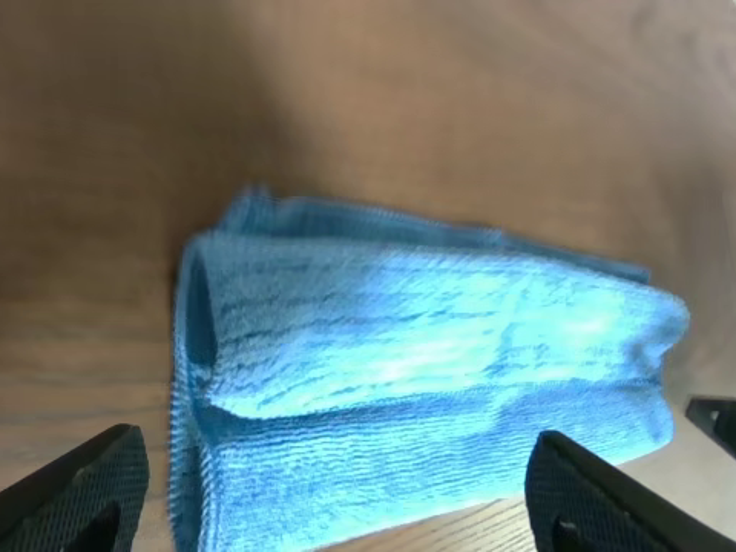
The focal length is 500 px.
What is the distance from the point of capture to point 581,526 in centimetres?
7.8

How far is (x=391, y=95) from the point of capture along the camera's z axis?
22.1 centimetres

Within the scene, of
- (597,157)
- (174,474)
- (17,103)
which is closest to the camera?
(17,103)

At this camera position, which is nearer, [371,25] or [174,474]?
[174,474]

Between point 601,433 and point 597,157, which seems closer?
point 601,433

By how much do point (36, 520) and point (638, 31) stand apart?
0.451 metres

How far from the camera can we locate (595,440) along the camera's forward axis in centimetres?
27.1

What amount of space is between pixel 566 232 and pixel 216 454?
0.776 ft

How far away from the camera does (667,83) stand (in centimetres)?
40.2

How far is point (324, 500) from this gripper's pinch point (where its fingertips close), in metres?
0.091

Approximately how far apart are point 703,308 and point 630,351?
0.532ft

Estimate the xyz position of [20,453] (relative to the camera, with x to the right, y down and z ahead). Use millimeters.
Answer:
(-95, 49, 129)

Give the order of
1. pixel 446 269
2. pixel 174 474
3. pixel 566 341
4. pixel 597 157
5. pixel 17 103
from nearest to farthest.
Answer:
pixel 17 103
pixel 174 474
pixel 446 269
pixel 566 341
pixel 597 157

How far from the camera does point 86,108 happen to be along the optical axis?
0.473 ft

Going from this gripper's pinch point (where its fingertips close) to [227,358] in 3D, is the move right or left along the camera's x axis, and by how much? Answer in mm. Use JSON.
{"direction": "left", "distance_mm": 32}

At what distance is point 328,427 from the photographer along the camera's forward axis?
0.578ft

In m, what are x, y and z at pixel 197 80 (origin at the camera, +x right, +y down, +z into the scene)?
(-0.059, -0.067, 0.166)

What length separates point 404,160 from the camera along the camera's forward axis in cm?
22.4

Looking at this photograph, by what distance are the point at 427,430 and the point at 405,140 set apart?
0.126 m

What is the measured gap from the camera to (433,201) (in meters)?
0.233

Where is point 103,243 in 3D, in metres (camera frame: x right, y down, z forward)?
(-0.080, -0.010, 0.145)

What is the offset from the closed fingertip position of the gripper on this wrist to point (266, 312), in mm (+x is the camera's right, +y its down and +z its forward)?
(-23, -23, 51)

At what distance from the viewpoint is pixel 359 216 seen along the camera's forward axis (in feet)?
0.664

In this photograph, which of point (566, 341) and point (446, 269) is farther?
point (566, 341)

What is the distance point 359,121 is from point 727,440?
0.230 m

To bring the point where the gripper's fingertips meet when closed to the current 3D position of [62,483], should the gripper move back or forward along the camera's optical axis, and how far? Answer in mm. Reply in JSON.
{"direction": "back", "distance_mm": 29}

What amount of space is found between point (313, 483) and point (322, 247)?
8.2cm
